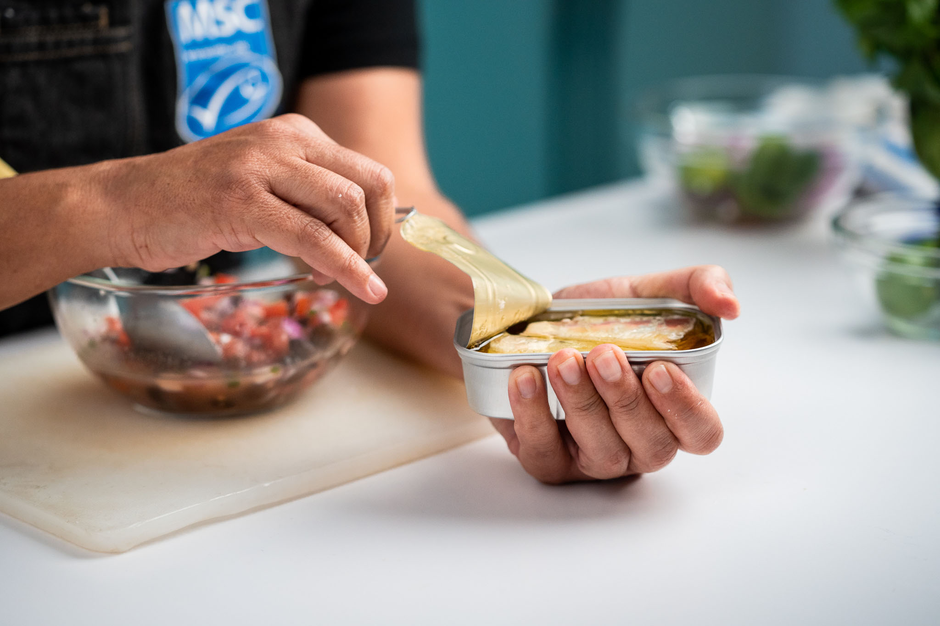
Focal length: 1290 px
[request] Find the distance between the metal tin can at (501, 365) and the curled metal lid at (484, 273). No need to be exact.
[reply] Around 2 inches.
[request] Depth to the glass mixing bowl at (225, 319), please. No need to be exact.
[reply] Estimated at 23 inches.
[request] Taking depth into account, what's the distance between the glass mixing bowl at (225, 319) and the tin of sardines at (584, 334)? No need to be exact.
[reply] I'd say 6 inches.
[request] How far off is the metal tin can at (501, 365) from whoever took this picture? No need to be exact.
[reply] Estimated at 20 inches.
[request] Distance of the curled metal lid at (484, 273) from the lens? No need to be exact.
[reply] Its depth is about 21 inches.
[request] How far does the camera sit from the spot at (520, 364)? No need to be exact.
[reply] It's 20 inches away.
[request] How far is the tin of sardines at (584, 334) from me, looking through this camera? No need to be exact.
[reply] 21 inches from the camera.
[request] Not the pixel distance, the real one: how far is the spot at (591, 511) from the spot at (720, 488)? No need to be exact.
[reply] Just about 2 inches.
